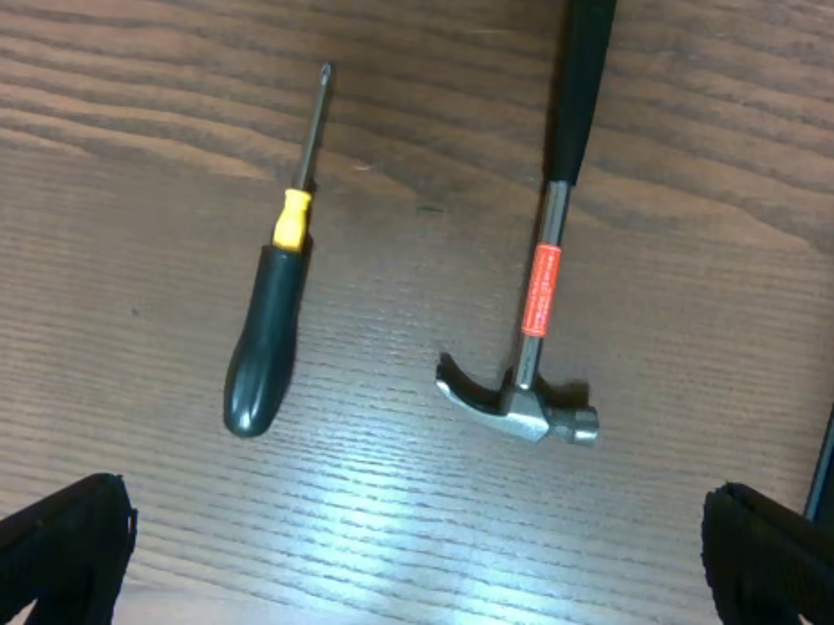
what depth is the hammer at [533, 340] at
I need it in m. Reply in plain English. 0.230 meters from the camera.
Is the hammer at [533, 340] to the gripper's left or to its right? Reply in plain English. I'm going with right.
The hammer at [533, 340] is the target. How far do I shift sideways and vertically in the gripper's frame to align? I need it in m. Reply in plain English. Shift 0.045 meters right and 0.042 meters down.
